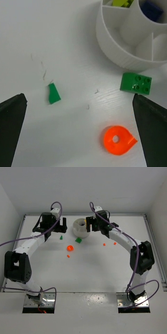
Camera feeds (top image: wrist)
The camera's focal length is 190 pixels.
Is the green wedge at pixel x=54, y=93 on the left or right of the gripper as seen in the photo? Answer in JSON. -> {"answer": "left"}
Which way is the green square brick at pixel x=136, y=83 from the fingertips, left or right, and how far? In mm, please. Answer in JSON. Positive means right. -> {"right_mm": 93}
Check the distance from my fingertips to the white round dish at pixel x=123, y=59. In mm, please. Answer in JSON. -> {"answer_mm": 149}
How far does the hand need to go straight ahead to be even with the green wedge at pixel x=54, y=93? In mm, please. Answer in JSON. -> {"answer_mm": 97}
